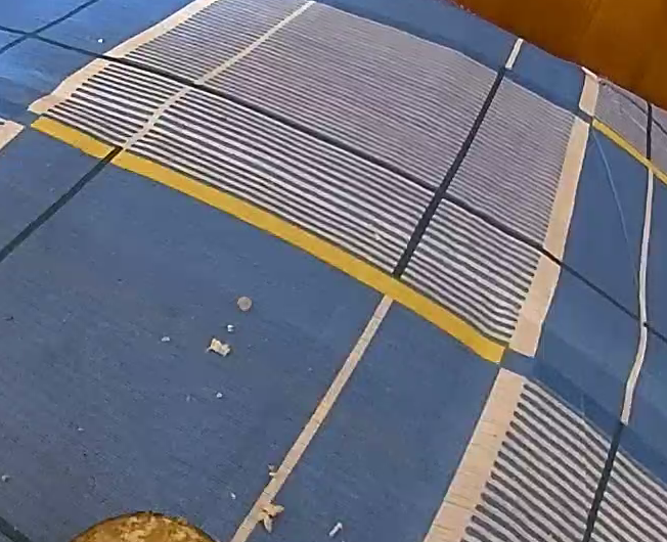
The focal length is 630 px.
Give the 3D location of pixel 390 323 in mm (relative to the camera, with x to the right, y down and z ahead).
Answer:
(15, 14, 170)

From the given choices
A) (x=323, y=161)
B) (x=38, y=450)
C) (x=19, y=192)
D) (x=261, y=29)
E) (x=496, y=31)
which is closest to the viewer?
(x=38, y=450)

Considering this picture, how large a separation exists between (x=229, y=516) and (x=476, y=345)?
8.4cm

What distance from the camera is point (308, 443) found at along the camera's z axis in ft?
0.463

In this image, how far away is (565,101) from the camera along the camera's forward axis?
0.906 feet

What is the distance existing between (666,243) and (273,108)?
161 mm

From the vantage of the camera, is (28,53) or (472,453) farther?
(28,53)

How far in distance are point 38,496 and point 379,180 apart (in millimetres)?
142

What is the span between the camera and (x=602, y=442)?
0.535ft

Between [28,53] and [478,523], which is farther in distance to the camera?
[28,53]

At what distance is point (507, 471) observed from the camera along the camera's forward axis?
0.489ft

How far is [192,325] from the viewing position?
15.5 centimetres

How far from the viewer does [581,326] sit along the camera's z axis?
18.8cm

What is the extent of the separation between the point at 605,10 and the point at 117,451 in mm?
343

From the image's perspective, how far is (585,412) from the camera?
16.7 cm

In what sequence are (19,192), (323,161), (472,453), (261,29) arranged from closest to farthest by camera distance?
1. (472,453)
2. (19,192)
3. (323,161)
4. (261,29)

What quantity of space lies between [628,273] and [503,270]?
0.057 metres

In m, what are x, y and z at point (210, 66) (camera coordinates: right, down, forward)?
(-0.043, -0.081, 0.235)

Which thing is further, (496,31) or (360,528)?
(496,31)

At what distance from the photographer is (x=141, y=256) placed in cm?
16.6

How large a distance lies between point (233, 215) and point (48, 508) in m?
0.099

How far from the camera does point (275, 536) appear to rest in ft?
0.410

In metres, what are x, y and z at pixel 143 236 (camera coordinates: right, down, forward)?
(-0.052, -0.010, 0.171)
